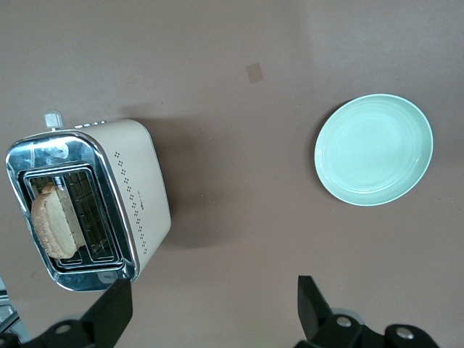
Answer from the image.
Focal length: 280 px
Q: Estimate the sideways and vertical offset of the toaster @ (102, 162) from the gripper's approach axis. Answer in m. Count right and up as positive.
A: (-0.164, 0.063)
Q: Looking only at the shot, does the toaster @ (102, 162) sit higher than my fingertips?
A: yes
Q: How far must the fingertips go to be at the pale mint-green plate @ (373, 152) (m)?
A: 0.442
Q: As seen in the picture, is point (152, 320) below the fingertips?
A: yes
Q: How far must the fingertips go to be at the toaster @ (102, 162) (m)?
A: 0.275
